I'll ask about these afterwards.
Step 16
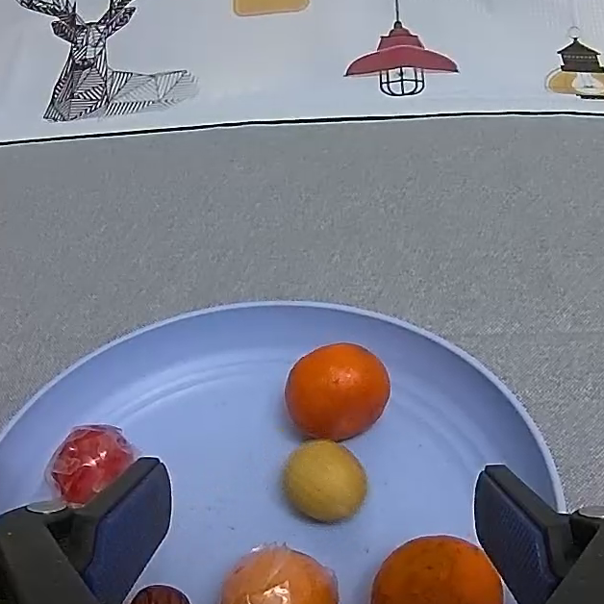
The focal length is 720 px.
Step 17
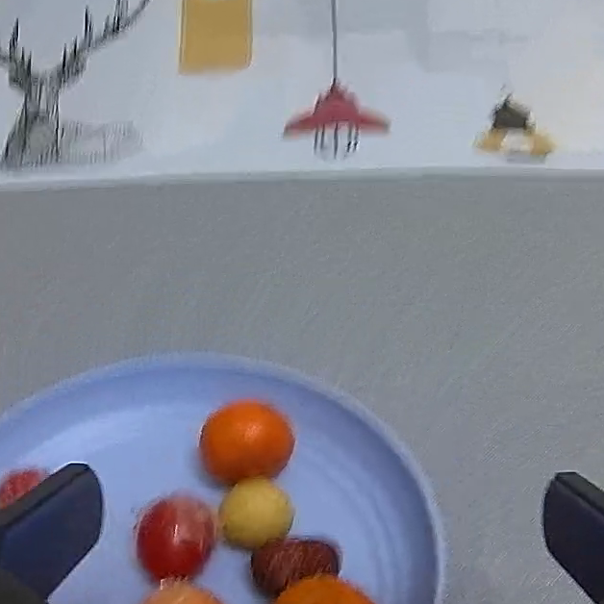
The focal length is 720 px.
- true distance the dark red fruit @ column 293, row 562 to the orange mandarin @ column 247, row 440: 2.1 inches.
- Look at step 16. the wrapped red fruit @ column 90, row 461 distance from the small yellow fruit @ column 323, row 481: 3.2 inches.
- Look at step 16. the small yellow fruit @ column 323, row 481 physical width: 1.1 inches.
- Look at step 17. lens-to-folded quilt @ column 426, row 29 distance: 22.1 inches.
